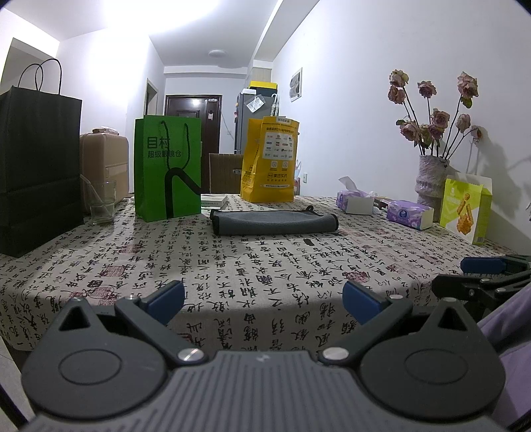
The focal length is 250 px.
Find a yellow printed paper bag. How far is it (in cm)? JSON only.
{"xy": [268, 173], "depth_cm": 85.2}
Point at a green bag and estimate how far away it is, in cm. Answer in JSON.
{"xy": [166, 141], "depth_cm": 57.3}
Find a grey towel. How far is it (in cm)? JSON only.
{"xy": [268, 222], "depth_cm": 53.9}
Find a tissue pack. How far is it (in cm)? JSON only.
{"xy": [414, 215], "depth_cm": 65.0}
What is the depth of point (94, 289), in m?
0.27
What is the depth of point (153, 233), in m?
0.51
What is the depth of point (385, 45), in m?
1.01
